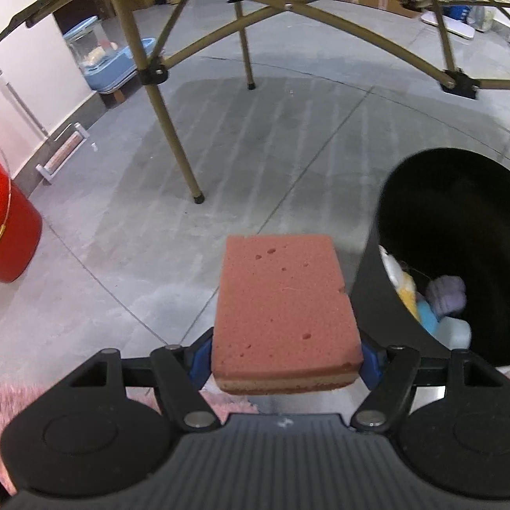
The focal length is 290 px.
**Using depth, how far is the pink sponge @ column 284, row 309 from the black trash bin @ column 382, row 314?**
13.6 centimetres

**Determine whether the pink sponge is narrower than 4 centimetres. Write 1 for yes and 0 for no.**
0

